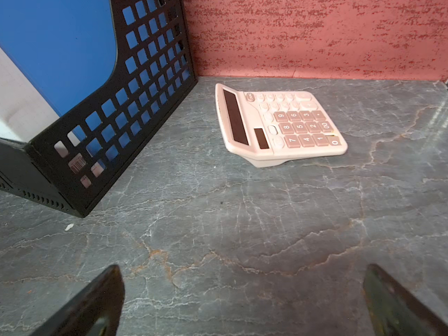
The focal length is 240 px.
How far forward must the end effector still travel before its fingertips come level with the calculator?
approx. 0.200 meters

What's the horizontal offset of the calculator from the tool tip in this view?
right by 0.038 meters

